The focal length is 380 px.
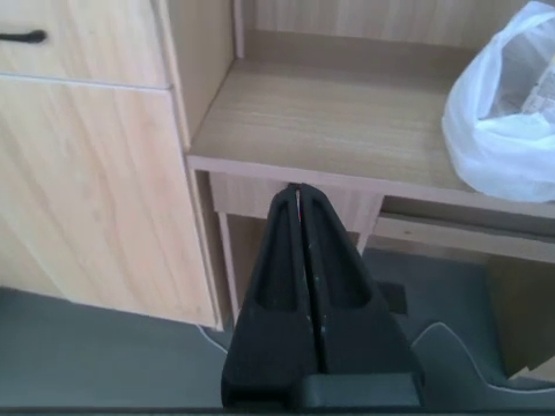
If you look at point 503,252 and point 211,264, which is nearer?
point 503,252

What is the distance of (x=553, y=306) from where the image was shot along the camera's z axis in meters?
0.82

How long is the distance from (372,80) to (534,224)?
1.137 feet

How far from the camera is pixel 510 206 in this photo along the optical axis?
1.711ft

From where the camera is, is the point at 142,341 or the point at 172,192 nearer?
the point at 172,192

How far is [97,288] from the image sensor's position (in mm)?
878

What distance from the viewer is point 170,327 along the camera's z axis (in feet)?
3.28

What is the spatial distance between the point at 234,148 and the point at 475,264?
0.93 m

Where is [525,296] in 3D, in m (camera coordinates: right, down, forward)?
(0.589, 0.211, 0.922)

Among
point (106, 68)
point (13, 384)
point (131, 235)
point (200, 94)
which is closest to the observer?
point (106, 68)

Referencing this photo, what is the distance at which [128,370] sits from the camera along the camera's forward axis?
931 mm

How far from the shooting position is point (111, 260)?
0.78 metres

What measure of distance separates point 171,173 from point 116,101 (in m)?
0.13

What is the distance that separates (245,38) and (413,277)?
80.6cm

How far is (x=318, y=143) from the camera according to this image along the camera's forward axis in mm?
566

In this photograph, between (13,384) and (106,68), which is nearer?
(106,68)

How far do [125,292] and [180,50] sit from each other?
61.7 centimetres

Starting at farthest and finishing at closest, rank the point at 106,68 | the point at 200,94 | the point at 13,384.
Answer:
the point at 13,384 > the point at 200,94 > the point at 106,68

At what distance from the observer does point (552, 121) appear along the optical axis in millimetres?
473

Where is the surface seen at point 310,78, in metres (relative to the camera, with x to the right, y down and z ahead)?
(0.057, -0.230, 0.677)

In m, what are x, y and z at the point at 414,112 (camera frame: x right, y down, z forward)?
(0.220, -0.154, 0.625)

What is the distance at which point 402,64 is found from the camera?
71.9cm

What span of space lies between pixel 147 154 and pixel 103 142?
6.6cm
